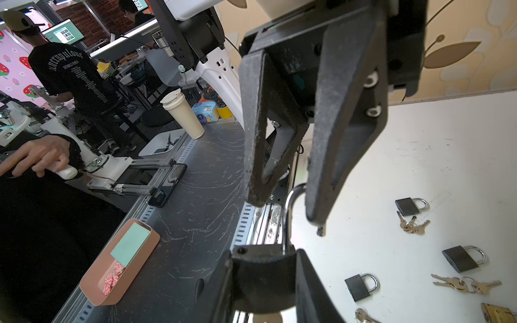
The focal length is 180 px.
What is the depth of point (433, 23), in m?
0.460
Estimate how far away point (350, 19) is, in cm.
7.4
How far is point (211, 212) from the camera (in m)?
0.526
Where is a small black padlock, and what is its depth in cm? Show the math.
Position in the image: (406, 205)
Edge pixels: (398, 208), (427, 202)
Span in pixels = √((427 - 398)² + (208 - 202)²) = 30 px
Physical span ≈ 6.0 cm
Depth = focal length · physical span / span in pixels = 180 · 6.0 / 30 = 36.0 cm
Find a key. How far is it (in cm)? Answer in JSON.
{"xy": [455, 281], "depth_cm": 28.5}
